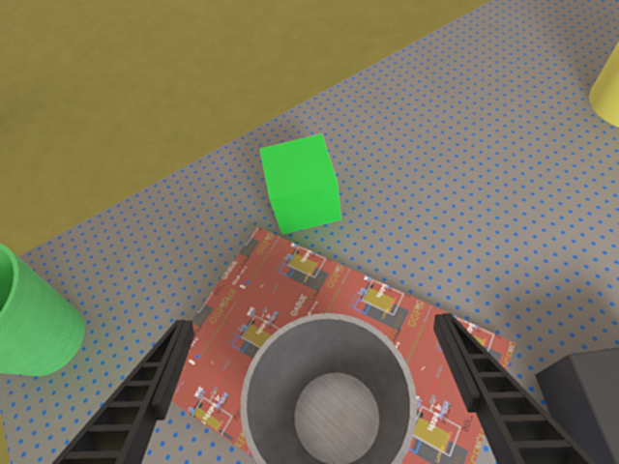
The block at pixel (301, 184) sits 314 millimeters from the camera.
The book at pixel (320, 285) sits 311 millimeters from the camera.
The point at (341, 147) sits 397 millimeters from the camera.
